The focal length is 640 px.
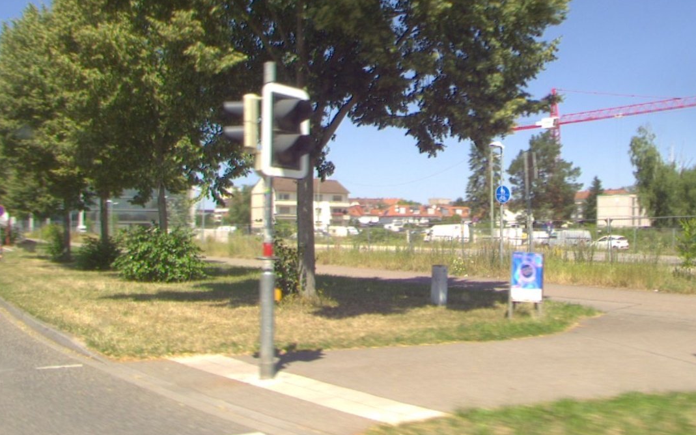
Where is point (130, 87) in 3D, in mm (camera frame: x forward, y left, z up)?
(20529, 6570, 3821)

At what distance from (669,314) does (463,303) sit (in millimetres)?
4318

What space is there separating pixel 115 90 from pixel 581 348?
54.6ft

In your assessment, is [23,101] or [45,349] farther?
[23,101]

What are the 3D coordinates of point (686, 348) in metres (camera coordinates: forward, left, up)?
(8.65, -4.84, -1.80)

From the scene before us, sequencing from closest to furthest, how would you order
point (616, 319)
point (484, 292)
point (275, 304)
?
point (616, 319), point (275, 304), point (484, 292)

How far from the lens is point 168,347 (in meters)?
9.45

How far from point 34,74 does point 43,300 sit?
15729mm

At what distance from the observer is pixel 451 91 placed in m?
12.3

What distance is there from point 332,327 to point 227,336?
5.95 ft

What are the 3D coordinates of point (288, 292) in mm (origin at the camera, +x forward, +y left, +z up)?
(14339, 1283, -1584)

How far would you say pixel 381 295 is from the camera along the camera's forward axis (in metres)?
15.8

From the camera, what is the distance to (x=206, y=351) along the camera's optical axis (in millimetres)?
9234

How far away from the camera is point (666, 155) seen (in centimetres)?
6666

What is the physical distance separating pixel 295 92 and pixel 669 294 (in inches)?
406

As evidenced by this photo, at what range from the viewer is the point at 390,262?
27.0 m

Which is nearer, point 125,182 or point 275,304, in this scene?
point 275,304

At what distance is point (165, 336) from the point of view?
10.2 meters

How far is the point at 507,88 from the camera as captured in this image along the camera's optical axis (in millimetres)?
13494

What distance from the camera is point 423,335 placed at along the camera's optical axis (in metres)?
10.0

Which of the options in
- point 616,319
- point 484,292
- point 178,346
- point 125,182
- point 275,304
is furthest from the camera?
point 125,182

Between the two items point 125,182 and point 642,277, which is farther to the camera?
point 125,182

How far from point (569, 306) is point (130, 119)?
1596 cm
